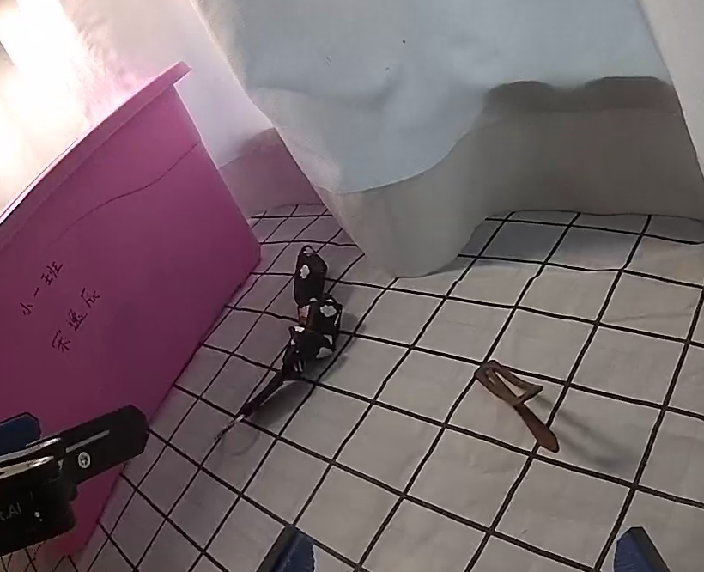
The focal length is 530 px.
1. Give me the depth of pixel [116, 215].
It's about 13.4 in away.
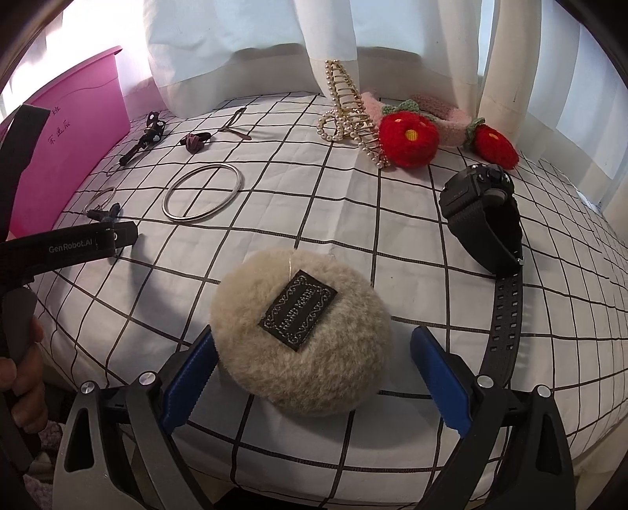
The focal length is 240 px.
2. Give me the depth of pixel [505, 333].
It's about 4.0 in away.
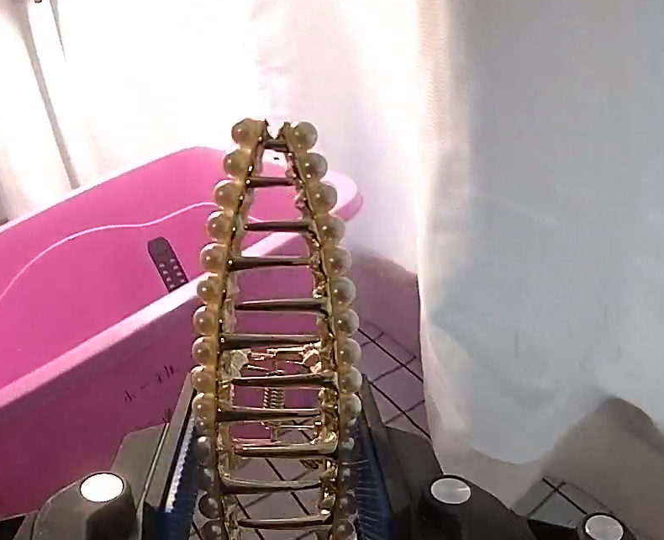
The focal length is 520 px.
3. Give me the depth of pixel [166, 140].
It's about 24.8 in away.
